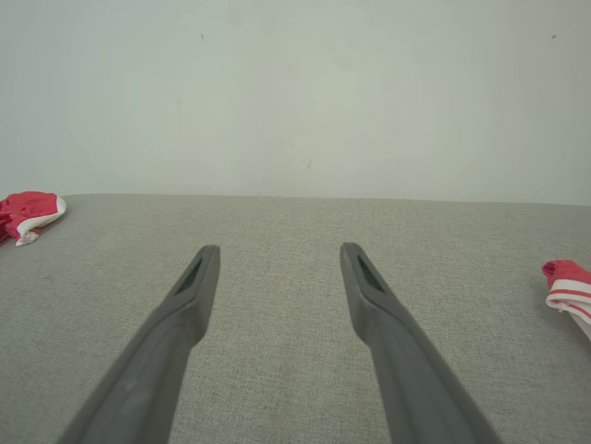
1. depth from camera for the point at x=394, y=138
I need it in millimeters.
559
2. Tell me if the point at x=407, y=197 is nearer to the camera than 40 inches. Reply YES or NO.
YES
